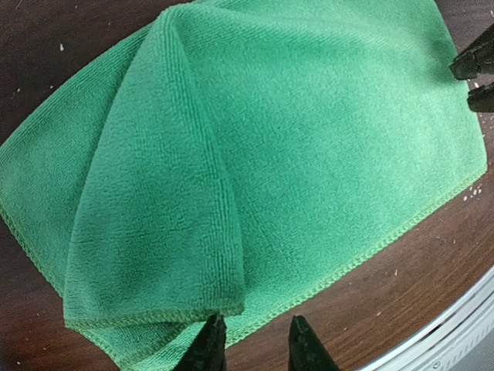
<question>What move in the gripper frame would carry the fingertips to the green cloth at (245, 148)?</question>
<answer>0.5 cm to the left, 5.9 cm up, 4.2 cm forward</answer>
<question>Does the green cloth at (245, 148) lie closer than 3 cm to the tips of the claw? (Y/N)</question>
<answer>N</answer>
